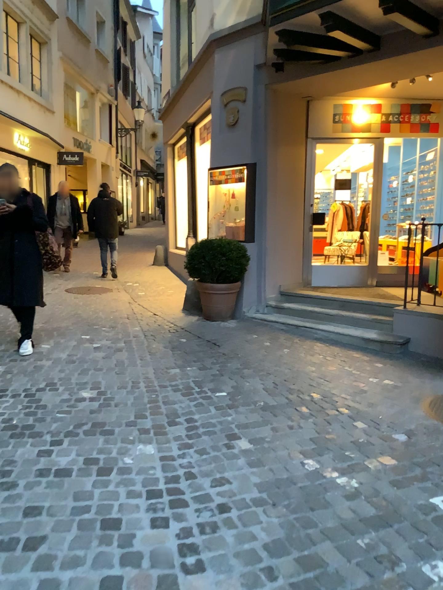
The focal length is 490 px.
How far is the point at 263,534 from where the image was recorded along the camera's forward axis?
1.99 m

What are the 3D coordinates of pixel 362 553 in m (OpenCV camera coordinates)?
(0.55, 1.03, 1.91)

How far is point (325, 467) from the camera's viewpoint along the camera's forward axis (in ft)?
8.40

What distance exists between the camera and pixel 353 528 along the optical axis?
2.07 meters

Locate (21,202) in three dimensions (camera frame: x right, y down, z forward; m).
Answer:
(-1.82, -0.78, 4.45)

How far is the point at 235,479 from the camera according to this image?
241 centimetres

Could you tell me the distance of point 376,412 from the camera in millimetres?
3316

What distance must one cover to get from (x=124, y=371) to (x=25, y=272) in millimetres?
1381

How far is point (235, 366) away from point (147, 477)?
1908mm

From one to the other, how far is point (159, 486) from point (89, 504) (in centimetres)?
33

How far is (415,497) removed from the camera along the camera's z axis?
2314 millimetres

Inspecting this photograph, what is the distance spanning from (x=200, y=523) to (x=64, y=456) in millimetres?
913

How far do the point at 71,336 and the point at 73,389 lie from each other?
1503 mm

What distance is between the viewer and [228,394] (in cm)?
357

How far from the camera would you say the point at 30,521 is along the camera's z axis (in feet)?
6.66

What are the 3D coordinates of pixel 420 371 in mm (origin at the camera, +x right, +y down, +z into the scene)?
(1757, 728, 4309)

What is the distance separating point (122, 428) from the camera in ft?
9.61

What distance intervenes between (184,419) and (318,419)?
87 cm
